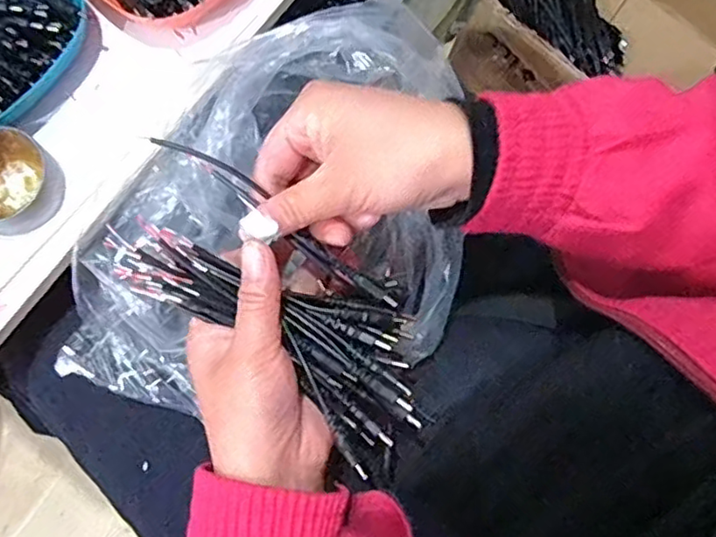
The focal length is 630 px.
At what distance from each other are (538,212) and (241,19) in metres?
0.26

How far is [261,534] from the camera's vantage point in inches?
11.33

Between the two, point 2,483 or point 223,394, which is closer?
point 223,394

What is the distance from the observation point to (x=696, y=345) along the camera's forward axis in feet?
0.77

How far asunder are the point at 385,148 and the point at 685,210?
0.14m

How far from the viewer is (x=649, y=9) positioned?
78.6 centimetres

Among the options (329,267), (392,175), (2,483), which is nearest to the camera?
(392,175)

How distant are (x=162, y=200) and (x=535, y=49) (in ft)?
1.26

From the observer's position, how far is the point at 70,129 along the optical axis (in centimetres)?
42.5

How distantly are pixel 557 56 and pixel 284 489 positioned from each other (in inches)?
17.86

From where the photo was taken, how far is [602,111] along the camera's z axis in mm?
295

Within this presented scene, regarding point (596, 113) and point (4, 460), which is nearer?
point (596, 113)

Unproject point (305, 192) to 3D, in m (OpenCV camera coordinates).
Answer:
(-0.026, -0.037, 0.311)

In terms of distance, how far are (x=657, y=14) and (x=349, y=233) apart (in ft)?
2.18

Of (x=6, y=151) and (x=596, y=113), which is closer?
(x=596, y=113)

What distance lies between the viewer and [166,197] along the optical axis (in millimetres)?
352

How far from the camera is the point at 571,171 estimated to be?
11.53 inches

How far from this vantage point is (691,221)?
29.9 cm

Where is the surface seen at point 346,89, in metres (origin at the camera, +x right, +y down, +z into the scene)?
(-0.006, -0.086, 0.303)

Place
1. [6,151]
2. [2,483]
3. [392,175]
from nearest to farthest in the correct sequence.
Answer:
[392,175] < [6,151] < [2,483]

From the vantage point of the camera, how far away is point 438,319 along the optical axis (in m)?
0.38

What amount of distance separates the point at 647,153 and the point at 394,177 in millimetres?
114

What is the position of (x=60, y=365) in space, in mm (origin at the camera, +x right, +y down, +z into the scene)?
(-206, 67, 439)
